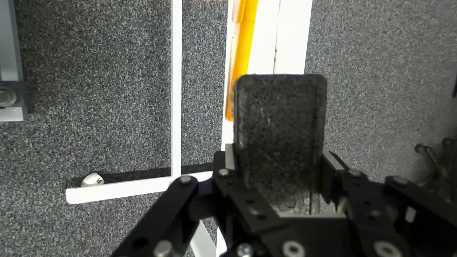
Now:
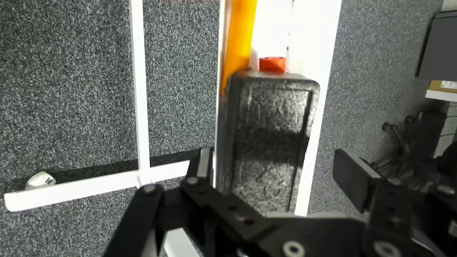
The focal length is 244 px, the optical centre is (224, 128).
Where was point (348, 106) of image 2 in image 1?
[375, 126]
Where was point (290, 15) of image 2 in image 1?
[273, 69]
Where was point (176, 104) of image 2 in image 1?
[206, 120]
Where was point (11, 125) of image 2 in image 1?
[75, 133]
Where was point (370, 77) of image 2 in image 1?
[399, 98]
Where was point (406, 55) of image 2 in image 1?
[440, 76]
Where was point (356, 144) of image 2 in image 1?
[385, 164]
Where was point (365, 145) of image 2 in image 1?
[395, 166]
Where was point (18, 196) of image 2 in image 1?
[75, 192]
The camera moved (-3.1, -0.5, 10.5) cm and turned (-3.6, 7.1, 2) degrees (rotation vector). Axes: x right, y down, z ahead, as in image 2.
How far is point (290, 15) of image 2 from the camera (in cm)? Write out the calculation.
In image 1: (273, 69)
Lens distortion: small
Without the rotation = (273, 69) rotated by (3.6, -7.1, -2) degrees = (240, 52)
Disparity in x = 240 - 290 = -50 px
Pixels from centre = 240 - 224 = 16 px
Depth = (focal length * move right - pixels from centre * move ahead) / disparity = (244 * (-3.1) - 16 * 10.5) / (-50) = (-756.4 - 168) / (-50) = -924.4 / (-50) = 18.5 cm
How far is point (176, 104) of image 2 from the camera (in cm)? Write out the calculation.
In image 1: (206, 120)
Lens distortion: small
Without the rotation = (206, 120) rotated by (3.6, -7.1, -2) degrees = (174, 105)
Disparity in x = 174 - 176 = -2 px, too small to triangulate
Depth: about 98.1 cm
